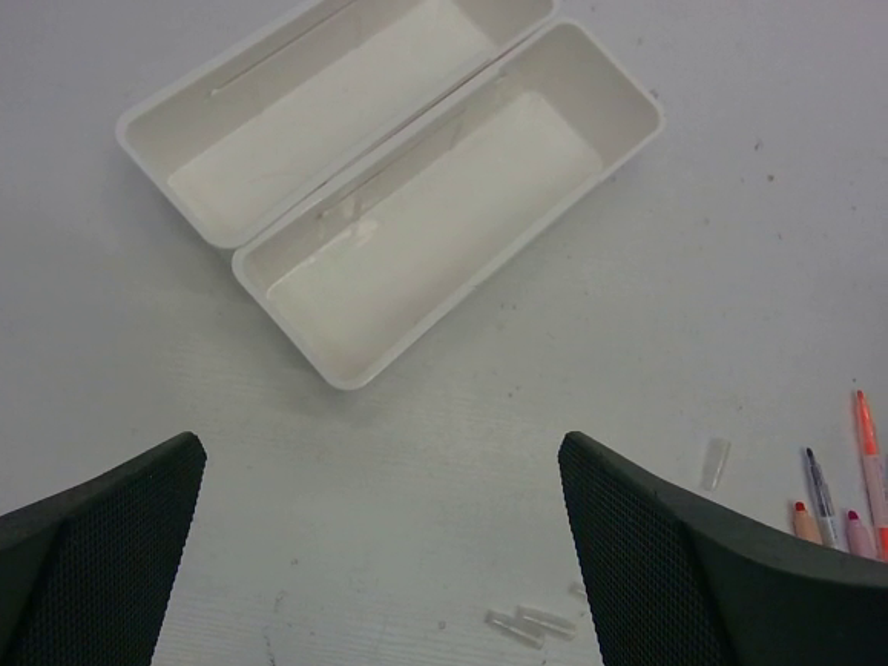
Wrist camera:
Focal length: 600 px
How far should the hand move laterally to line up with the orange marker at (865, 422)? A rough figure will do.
33 centimeters right
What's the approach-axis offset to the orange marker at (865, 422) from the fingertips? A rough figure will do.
16 centimeters
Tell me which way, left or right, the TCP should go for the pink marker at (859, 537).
right
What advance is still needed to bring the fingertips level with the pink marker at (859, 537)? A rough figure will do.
10 centimeters
